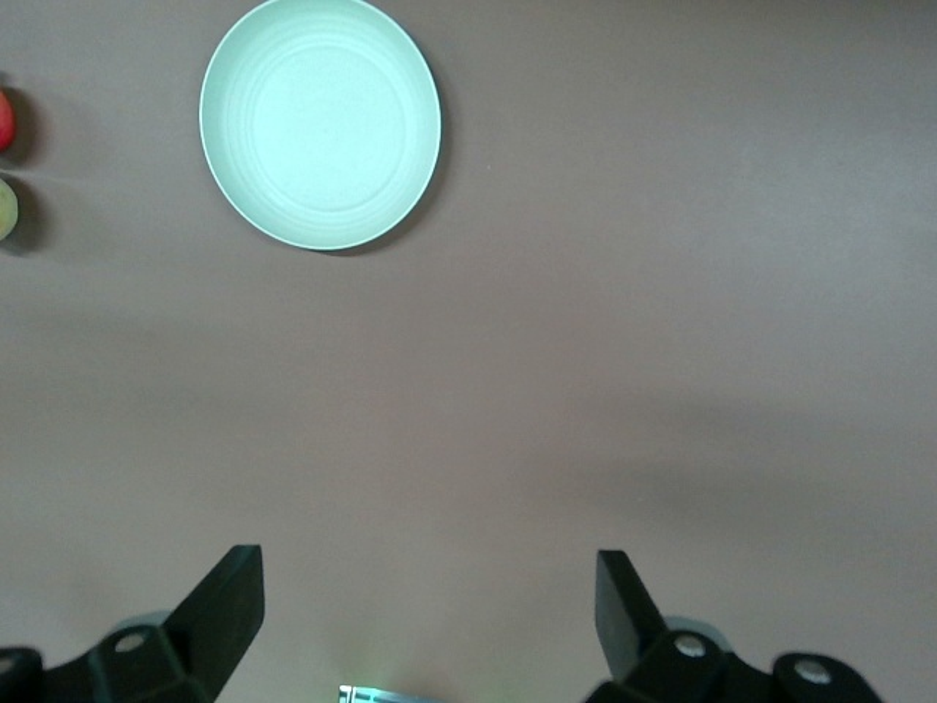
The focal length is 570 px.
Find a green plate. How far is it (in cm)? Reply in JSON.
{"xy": [319, 117], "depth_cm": 54.0}
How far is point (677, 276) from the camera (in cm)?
55.6
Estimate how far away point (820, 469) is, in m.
0.586
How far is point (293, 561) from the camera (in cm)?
64.4
